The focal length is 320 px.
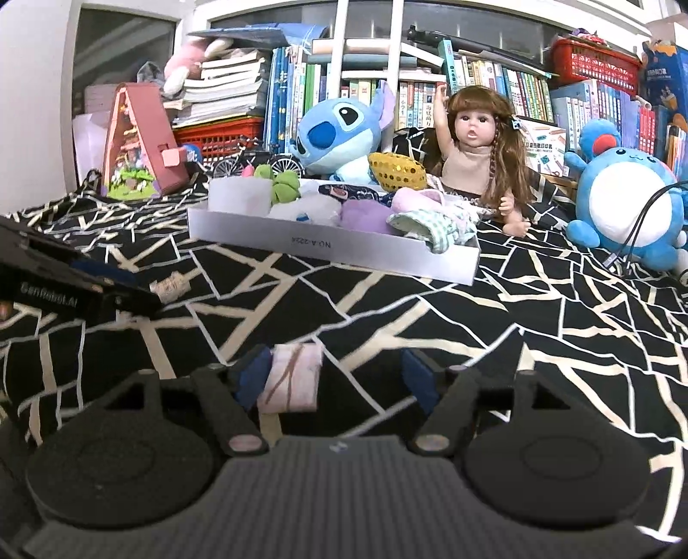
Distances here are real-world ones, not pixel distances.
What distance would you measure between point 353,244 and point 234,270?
0.105 metres

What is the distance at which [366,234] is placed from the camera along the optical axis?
267mm

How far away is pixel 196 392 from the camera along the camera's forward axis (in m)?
0.078

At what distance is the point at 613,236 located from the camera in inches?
13.41

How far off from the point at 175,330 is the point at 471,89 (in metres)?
0.488

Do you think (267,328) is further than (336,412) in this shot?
Yes

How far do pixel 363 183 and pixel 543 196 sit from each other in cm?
33.0

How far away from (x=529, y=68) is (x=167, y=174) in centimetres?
74.8

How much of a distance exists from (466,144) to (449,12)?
0.543 meters

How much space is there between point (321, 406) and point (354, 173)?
403mm

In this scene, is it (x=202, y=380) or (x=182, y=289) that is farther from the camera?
(x=182, y=289)

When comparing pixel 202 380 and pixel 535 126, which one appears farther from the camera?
pixel 535 126

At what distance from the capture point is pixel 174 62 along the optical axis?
54.1cm

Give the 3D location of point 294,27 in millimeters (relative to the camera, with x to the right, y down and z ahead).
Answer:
(-117, -641, 649)

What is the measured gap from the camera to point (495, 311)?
221mm

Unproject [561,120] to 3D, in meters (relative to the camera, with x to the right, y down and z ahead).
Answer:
(0.434, -0.300, 0.463)

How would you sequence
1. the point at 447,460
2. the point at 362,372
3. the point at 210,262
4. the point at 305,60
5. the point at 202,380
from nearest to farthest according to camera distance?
the point at 447,460 → the point at 202,380 → the point at 362,372 → the point at 210,262 → the point at 305,60

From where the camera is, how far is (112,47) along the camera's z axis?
489 millimetres

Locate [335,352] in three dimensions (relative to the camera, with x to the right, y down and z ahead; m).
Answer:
(-0.002, 0.044, 0.177)

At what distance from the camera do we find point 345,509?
0.131 ft

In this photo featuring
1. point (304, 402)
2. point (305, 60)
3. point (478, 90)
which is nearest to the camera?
point (304, 402)

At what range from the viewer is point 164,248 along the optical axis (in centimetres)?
30.3

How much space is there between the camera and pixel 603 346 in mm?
176
